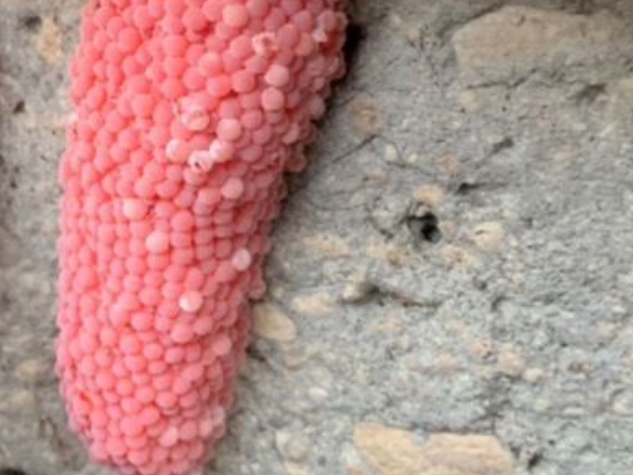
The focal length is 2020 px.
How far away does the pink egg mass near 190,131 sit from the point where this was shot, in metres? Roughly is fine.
0.21 m
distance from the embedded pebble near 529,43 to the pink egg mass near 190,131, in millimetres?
35 mm
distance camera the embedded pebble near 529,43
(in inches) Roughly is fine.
8 in
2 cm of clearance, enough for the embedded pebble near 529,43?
yes
